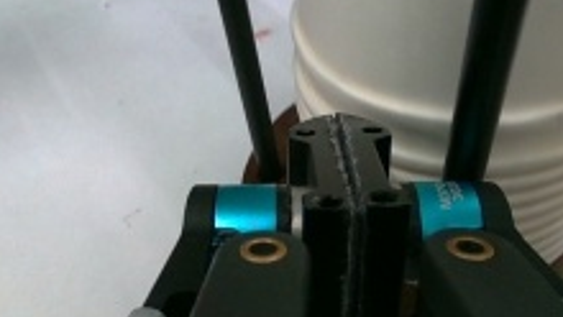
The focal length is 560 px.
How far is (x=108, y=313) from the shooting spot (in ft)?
0.508

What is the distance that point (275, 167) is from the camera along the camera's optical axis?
6.46 inches

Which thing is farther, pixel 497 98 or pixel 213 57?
pixel 213 57

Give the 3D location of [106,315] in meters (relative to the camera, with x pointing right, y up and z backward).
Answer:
(-0.049, -0.044, -0.154)

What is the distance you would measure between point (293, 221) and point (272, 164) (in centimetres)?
8.1

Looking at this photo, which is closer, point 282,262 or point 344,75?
point 282,262

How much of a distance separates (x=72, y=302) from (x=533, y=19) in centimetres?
13.8

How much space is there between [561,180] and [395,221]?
0.057m

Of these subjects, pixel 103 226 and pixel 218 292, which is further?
pixel 103 226

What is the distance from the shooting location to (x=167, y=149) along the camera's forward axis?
0.200m

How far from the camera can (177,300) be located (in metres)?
0.073

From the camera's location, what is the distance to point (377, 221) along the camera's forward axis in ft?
0.253

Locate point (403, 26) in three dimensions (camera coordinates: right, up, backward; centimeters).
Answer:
(2.1, 2.3, -9.8)

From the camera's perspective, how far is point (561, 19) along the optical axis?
9.0cm

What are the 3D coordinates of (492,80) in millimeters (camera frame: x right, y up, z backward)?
(29, 11, -76)

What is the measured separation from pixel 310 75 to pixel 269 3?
153 mm

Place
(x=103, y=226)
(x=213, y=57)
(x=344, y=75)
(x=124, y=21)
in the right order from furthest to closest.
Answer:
(x=124, y=21)
(x=213, y=57)
(x=103, y=226)
(x=344, y=75)

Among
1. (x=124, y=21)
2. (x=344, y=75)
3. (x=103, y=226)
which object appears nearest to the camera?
(x=344, y=75)

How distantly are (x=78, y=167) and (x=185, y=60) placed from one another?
6.7cm

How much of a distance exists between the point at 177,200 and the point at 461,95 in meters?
0.121

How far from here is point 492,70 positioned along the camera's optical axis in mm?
77

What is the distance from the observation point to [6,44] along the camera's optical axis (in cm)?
26.5

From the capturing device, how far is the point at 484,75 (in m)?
0.077
